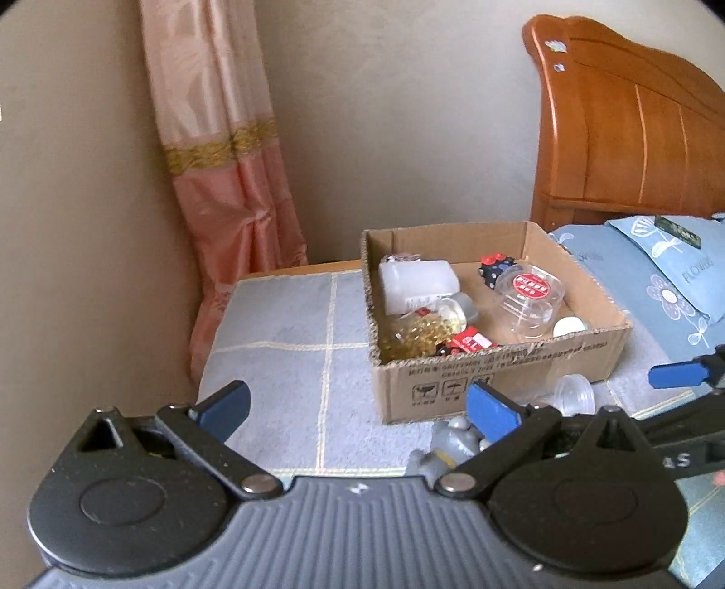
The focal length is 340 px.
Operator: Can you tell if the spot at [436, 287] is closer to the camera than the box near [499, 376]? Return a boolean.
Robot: False
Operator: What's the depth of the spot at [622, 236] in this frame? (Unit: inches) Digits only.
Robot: 28.1
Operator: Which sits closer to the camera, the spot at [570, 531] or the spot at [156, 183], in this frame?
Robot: spot at [570, 531]
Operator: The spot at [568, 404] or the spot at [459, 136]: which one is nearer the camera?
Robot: spot at [568, 404]
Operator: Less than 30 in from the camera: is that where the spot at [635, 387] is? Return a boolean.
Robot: True
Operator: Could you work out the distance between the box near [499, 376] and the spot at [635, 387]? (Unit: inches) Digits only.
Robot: 7.7
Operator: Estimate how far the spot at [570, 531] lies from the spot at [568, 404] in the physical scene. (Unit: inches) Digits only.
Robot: 10.5
